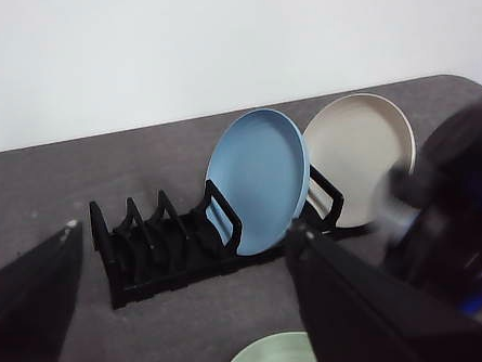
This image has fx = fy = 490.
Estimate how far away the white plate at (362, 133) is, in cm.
74.0
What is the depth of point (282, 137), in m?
0.658
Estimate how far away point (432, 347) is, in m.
0.072
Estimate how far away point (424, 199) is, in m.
0.315
